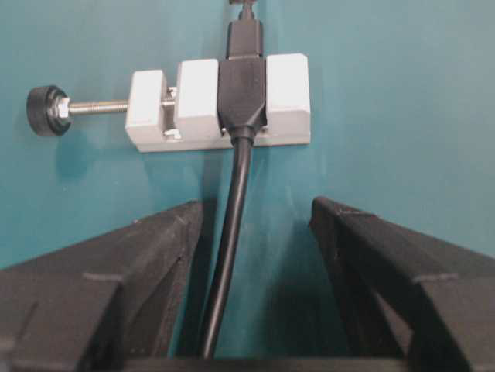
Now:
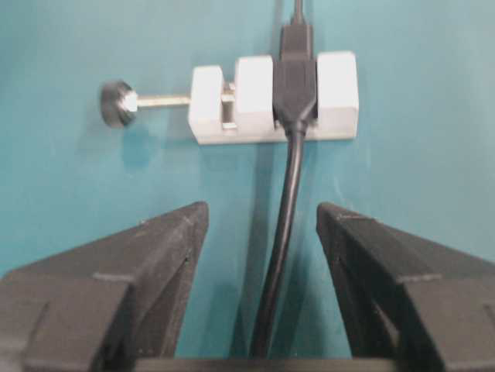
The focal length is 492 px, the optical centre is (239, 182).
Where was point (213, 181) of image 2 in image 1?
[156, 192]
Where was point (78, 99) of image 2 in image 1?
[8, 103]
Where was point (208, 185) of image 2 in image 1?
[150, 197]
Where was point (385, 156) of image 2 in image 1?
[342, 159]
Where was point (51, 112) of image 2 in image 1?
out of view
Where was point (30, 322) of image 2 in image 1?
on the gripper
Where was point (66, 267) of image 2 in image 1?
on the gripper
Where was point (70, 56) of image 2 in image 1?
out of view
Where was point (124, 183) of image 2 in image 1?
[58, 196]
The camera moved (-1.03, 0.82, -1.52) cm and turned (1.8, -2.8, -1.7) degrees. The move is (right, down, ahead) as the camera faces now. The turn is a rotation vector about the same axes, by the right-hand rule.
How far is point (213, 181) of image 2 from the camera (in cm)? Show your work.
Same point in image 1: (156, 192)
Lens distortion: small
With the camera's turn undone = (156, 192) rotated by (-1.8, 2.8, 1.7) degrees = (180, 205)
Parallax in x = 180 - 213 = -33 px
Pixels from centre = 180 - 239 = -59 px
Depth = (focal length * move right - pixels from centre * move ahead) / parallax = (492 * (-1.03) - (-59) * (-1.52)) / (-33) = (-506.76 - 89.68) / (-33) = -596.44 / (-33) = 18.1 cm
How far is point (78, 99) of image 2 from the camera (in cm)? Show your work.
Same point in image 1: (8, 103)
Lens distortion: small
With the camera's turn undone = (8, 103) rotated by (-1.8, 2.8, 1.7) degrees = (40, 114)
Parallax in x = 40 - 78 = -38 px
Pixels from centre = 40 - 239 = -199 px
Depth = (focal length * move right - pixels from centre * move ahead) / parallax = (492 * (-1.03) - (-199) * (-1.52)) / (-38) = (-506.76 - 302.48) / (-38) = -809.24 / (-38) = 21.3 cm
